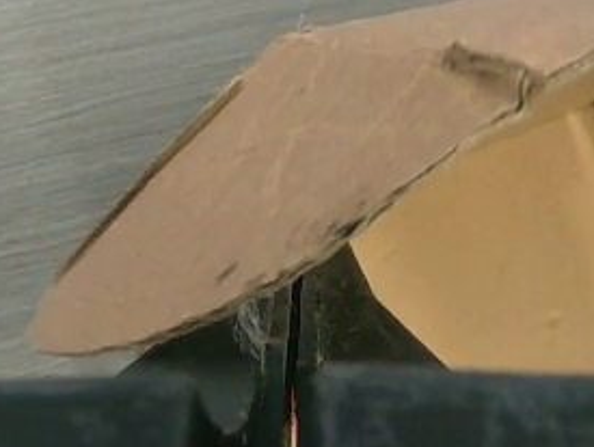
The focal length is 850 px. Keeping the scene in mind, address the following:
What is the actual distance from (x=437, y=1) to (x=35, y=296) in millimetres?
238

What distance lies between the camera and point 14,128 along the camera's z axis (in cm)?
34.9

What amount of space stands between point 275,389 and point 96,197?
283mm

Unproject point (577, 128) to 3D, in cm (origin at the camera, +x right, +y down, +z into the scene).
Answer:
(13.4, -4.6, 40.2)

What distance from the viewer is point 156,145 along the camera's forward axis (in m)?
0.364

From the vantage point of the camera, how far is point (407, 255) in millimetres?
375

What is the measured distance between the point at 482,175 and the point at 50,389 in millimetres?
365

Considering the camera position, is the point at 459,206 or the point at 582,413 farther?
the point at 459,206

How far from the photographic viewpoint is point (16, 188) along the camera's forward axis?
34.4 cm

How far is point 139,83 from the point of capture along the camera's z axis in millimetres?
367

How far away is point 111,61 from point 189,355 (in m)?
0.296

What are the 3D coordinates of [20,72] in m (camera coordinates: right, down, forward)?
(-0.117, -0.064, 0.354)

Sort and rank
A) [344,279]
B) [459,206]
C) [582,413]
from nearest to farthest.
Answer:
1. [582,413]
2. [344,279]
3. [459,206]

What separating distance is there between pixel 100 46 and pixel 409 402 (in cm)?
35.3

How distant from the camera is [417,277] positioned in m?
0.374

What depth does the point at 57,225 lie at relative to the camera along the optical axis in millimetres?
346

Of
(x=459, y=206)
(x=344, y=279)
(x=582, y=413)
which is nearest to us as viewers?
(x=582, y=413)

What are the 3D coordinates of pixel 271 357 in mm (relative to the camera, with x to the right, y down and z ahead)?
(-3, 14, 91)

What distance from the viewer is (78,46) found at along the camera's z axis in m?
0.363

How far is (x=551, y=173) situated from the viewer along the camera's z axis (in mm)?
395

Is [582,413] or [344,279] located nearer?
[582,413]

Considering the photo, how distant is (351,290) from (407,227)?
0.879 ft
